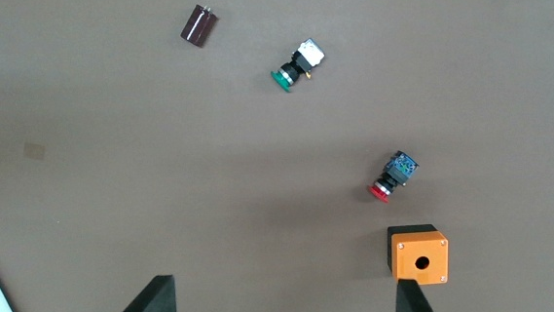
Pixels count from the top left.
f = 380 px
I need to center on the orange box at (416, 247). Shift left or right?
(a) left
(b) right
(b)
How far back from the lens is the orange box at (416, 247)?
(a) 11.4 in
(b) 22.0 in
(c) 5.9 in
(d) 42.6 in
(b)
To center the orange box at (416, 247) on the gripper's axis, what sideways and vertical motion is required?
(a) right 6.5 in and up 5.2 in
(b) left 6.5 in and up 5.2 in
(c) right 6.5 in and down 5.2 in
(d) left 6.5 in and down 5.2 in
(c)
